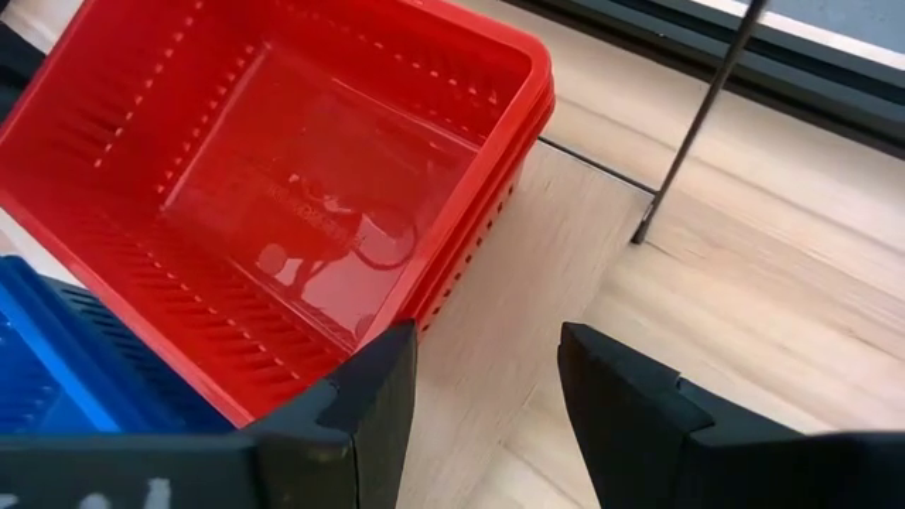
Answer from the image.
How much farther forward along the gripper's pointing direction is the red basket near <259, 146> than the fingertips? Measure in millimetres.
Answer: Approx. 113 mm.
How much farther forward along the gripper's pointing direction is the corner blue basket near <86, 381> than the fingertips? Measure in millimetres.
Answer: Approx. 21 mm.
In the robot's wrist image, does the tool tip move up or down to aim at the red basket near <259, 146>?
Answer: Up.
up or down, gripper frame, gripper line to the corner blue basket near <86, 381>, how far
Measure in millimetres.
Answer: Down 28 mm.
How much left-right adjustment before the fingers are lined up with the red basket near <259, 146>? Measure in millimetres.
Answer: Left 95 mm.
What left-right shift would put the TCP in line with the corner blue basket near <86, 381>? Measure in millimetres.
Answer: Left 121 mm.
